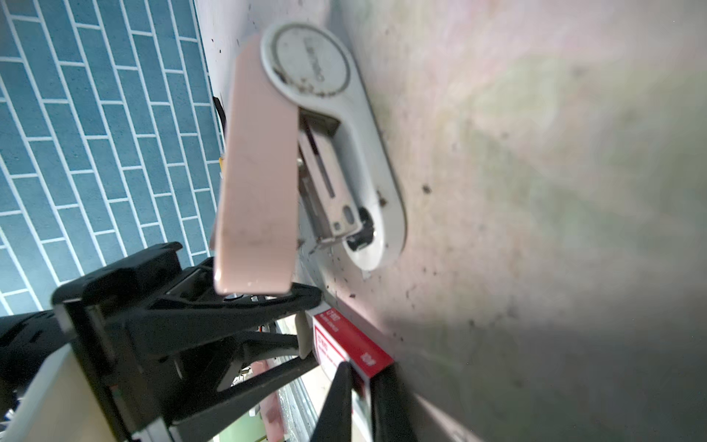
<question>Is point (136, 234) more remote from the camera than point (330, 36)?</question>
<answer>Yes.</answer>
<question>Is point (434, 252) more remote from the camera than point (180, 212)?</question>
<answer>No.</answer>
<question>Is point (434, 258) more remote from the camera than point (162, 345)?</question>
<answer>No.</answer>
<question>From this vantage point, how far off is point (136, 160) in centimetres?</question>
<answer>56.4 centimeters.</answer>
